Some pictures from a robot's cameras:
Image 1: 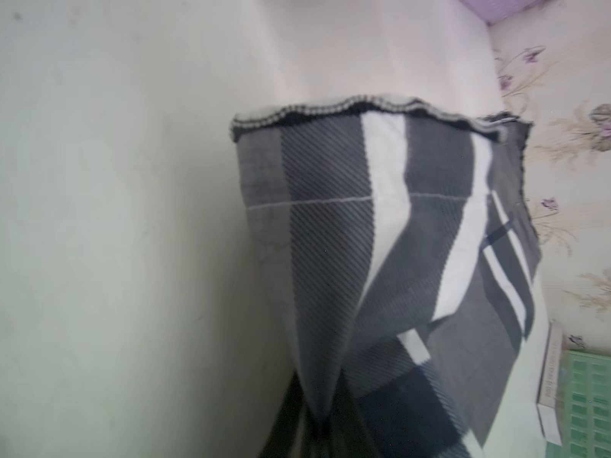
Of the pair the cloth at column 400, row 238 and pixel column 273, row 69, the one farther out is pixel column 273, row 69.
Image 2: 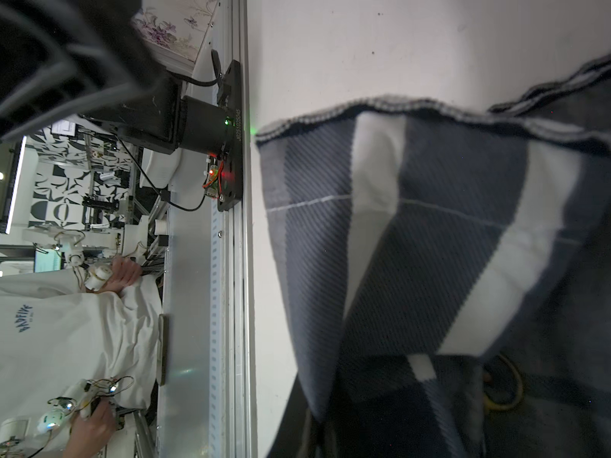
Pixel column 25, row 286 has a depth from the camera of 797 mm.
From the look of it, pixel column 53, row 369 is 735 mm from the camera.
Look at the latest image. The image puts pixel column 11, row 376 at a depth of 704 mm.
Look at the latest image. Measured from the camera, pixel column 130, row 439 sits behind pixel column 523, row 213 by 748 mm.
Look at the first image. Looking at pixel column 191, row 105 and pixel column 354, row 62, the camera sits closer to pixel column 191, row 105.
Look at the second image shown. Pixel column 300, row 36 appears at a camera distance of 237 mm.
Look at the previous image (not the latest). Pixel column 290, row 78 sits 113 mm from the camera.
